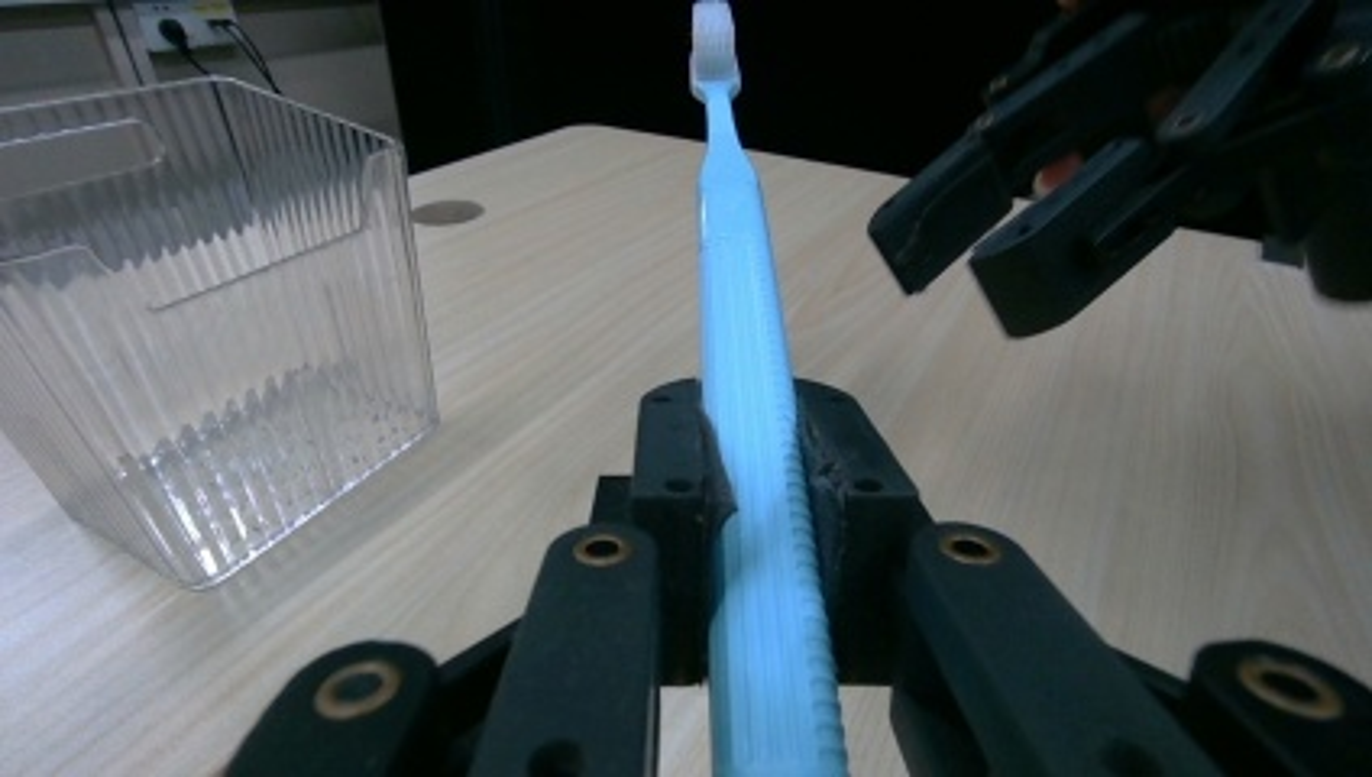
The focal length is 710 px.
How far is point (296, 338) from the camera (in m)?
0.201
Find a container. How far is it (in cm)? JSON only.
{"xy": [208, 325], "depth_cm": 17.8}
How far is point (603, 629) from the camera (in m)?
0.058
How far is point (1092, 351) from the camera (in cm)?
33.0
